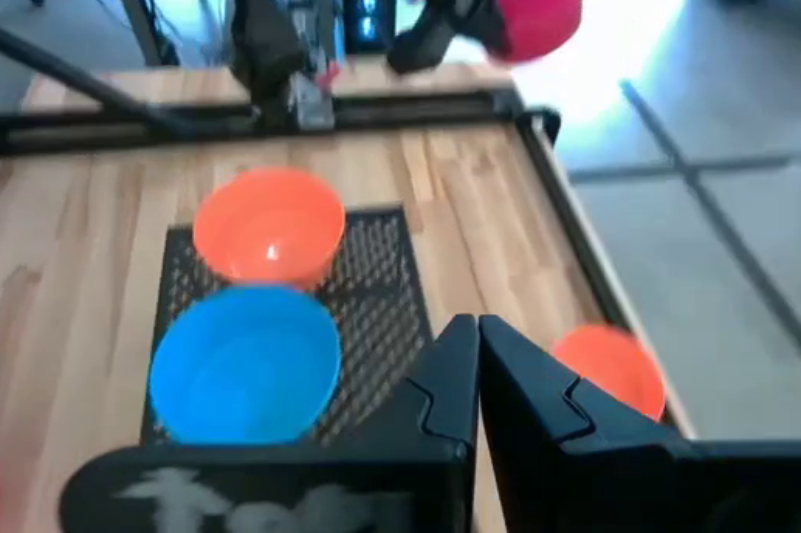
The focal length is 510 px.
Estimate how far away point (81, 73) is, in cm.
61.5
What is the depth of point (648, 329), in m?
1.579
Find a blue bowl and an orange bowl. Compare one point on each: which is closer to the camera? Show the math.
Blue bowl: pixel (245, 369), depth: about 36.7 cm
Orange bowl: pixel (268, 226), depth: about 44.8 cm
Compare the depths: 36.7 < 44.8
Answer: blue bowl
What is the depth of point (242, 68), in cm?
65.2
